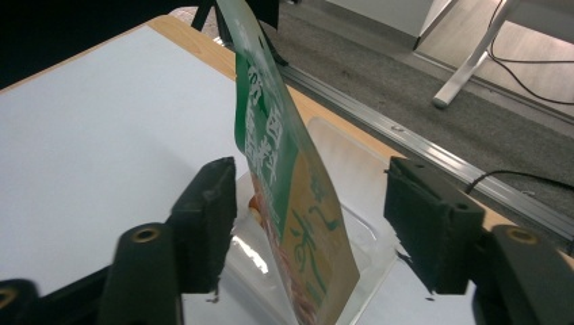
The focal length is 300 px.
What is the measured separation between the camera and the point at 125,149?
354mm

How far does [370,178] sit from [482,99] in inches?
56.29

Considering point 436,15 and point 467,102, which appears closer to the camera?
point 467,102

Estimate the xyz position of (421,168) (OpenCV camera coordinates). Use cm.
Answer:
(4.1, 0.2, 8.9)

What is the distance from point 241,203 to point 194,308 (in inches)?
4.10

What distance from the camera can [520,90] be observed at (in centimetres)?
143.2

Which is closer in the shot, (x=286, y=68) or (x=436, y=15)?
(x=286, y=68)

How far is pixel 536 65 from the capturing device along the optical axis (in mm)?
1543

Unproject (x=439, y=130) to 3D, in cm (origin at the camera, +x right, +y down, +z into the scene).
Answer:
(66.1, -13.6, 126.8)

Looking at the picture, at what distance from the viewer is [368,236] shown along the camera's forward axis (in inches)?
11.85

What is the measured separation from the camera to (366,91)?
1384mm

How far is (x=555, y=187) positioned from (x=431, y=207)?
146.3cm

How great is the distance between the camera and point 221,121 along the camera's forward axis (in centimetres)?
38.3

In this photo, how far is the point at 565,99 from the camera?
140.9 centimetres

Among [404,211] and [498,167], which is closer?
[404,211]

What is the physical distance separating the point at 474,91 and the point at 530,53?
52.3 cm

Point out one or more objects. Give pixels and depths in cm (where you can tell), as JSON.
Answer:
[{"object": "container", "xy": [363, 237], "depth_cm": 30.1}, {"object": "pouch", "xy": [291, 188]}]

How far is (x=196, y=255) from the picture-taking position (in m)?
0.07
